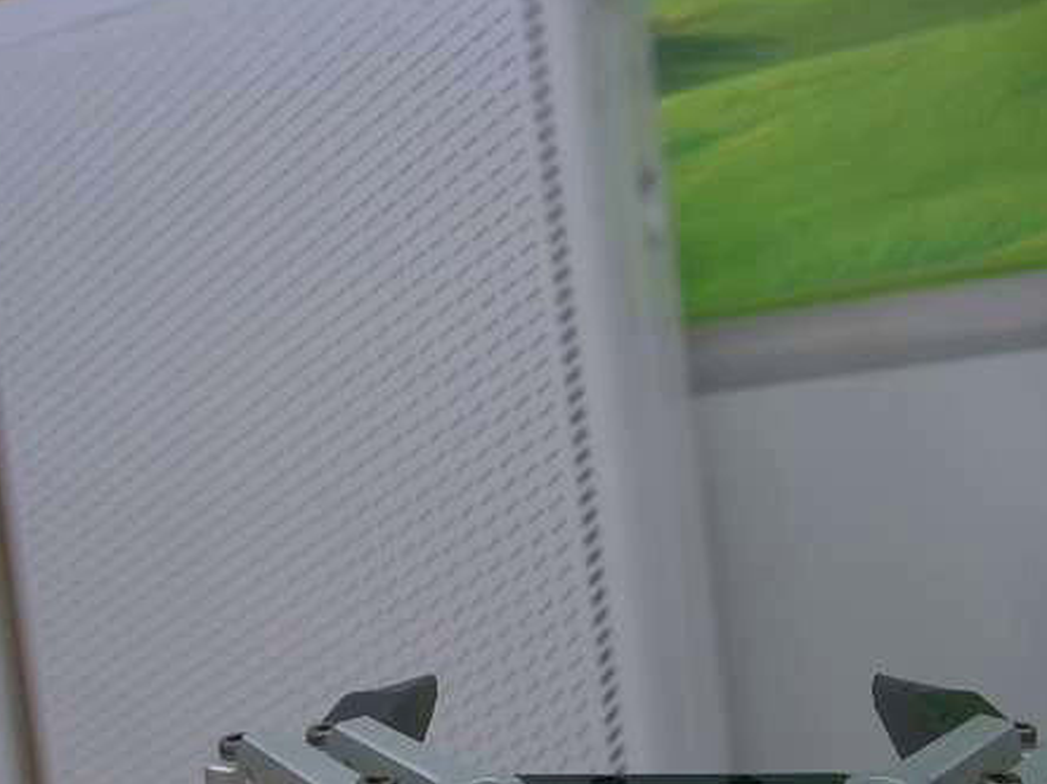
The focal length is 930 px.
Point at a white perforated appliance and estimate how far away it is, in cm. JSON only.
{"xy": [317, 225], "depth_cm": 67.9}
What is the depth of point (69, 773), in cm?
78.3
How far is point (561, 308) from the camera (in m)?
0.627
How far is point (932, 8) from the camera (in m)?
1.012
